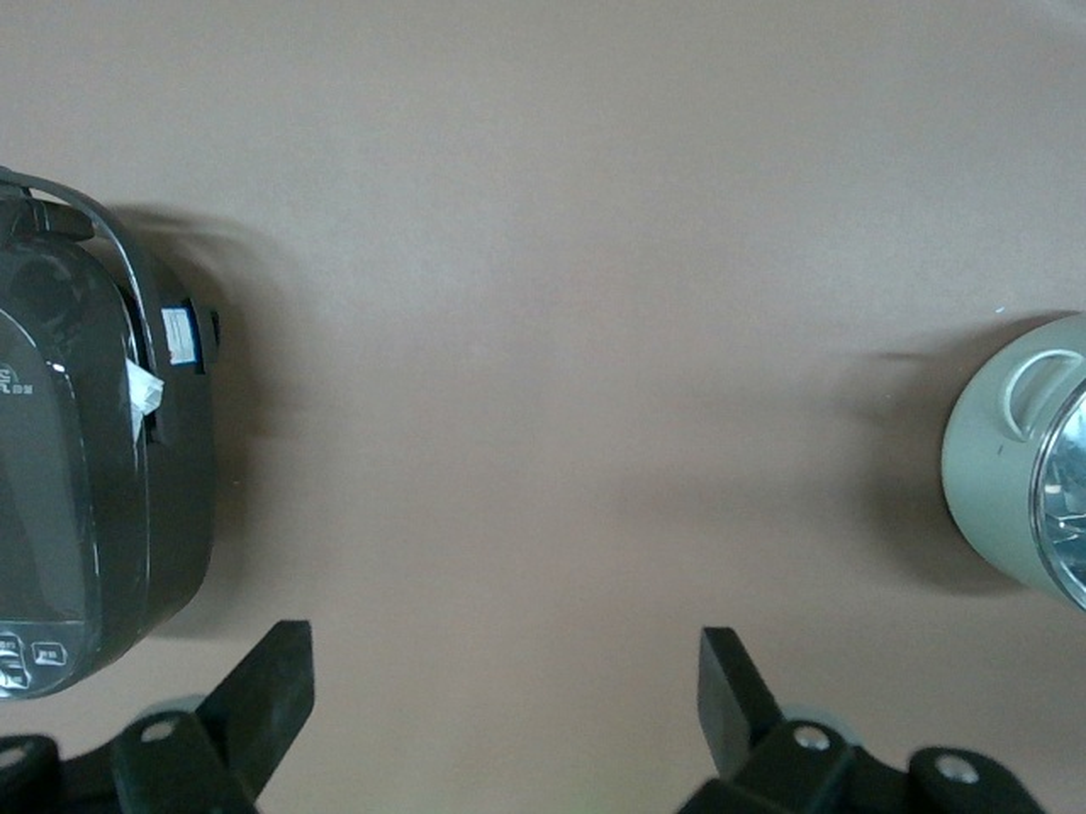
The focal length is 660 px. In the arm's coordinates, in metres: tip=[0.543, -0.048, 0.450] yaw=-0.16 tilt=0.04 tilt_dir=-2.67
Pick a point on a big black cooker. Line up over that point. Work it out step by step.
Big black cooker: pixel (83, 457)
Going straight down, the gripper lands at: (554, 426)
Offset right in the picture ≈ -0.319 m
Offset up in the picture ≈ 0.007 m (as if seen from straight overhead; perspective puts the point's pixel below the landing spot)
Picture right, in the arm's axes = (cos(yaw), sin(yaw)) = (cos(-0.16), sin(-0.16)) = (0.987, -0.159)
Picture up, in the arm's axes = (-sin(yaw), cos(yaw)) = (0.159, 0.987)
Move = offset right × picture right + offset up × picture up = -0.319 × (0.987, -0.159) + 0.007 × (0.159, 0.987) = (-0.314, 0.058) m
Goal = tip + move = (0.543, -0.048) + (-0.314, 0.058) = (0.229, 0.010) m
Length of the move = √((-0.314)² + 0.058²) = 0.319 m
Lined up already (within 0.02 m)? 0.319 ≥ 0.02, so no
